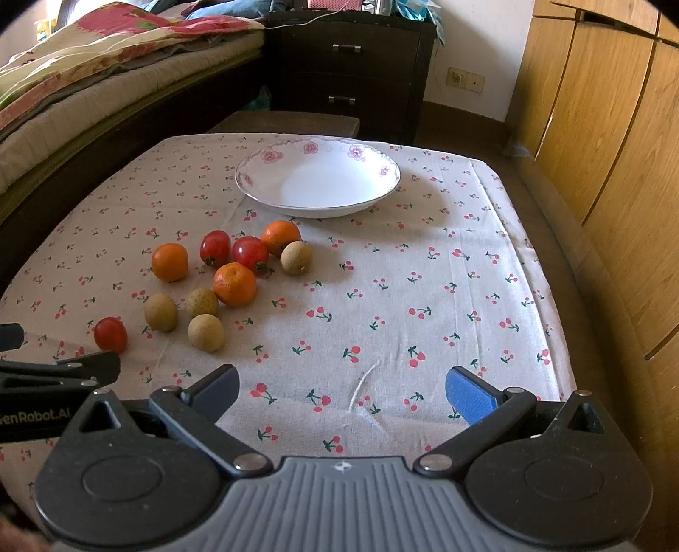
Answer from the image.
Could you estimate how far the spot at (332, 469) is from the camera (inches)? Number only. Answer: 2.2
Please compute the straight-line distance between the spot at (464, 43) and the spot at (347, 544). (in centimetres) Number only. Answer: 159.6
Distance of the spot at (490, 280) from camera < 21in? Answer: yes
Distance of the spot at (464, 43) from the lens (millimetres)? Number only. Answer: 996
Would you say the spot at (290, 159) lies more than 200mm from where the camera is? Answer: yes
